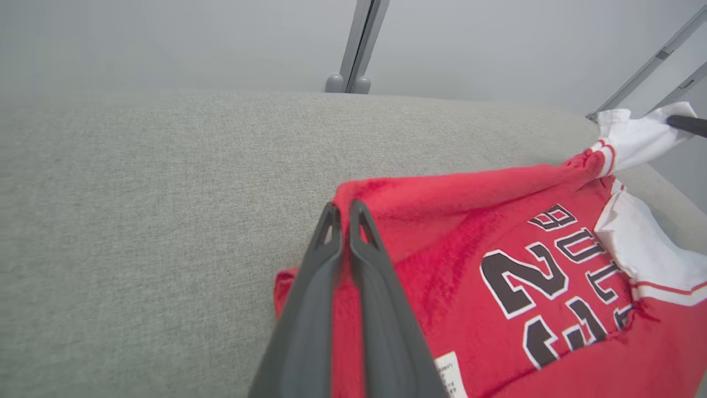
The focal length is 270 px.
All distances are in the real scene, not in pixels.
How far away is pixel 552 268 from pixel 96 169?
34.0 centimetres

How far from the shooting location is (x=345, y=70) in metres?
0.604

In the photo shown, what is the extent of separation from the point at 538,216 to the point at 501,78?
26.11 inches

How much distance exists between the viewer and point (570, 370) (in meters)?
0.154

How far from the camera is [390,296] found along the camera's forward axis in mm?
66

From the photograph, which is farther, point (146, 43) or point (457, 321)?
point (146, 43)

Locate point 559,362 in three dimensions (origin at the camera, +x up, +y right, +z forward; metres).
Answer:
(-0.104, 0.125, 0.156)

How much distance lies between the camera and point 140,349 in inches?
4.69

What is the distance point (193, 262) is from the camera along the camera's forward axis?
0.490 ft

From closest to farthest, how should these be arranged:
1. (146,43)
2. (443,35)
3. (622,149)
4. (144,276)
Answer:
1. (144,276)
2. (622,149)
3. (146,43)
4. (443,35)

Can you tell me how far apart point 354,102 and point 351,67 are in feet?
1.102

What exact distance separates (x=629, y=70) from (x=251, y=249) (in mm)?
1353

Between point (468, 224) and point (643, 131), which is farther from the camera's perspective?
point (643, 131)

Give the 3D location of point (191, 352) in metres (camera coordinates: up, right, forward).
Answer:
(-0.076, -0.075, 0.123)

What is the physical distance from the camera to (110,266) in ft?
0.451

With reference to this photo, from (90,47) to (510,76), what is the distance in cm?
95.4

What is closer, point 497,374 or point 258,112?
point 497,374

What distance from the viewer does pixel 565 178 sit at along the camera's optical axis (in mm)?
265

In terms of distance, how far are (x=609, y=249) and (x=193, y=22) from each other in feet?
2.093

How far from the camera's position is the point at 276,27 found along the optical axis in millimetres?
488

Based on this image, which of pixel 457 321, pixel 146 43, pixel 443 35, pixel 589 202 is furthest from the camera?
pixel 443 35

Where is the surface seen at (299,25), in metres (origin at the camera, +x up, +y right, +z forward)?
(0.309, -0.098, 0.497)

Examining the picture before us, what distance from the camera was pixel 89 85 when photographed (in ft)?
1.511
